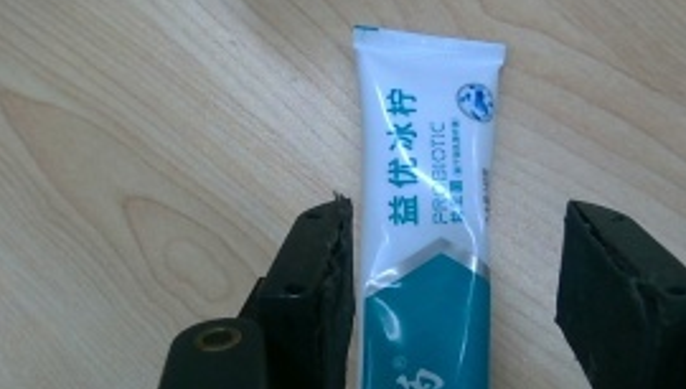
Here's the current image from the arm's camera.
> Estimate depth: pixel 501,82. Answer in mm. Just the number.
168
> Give the depth of pixel 585,1 relative to the camera. Answer in mm. Just the number.
168
> what is distance between pixel 585,1 and pixel 336,156
Answer in mm. Just the number.
93
> What's the camera depth reading for pixel 39,128? Answer in mm. Just the number.
189
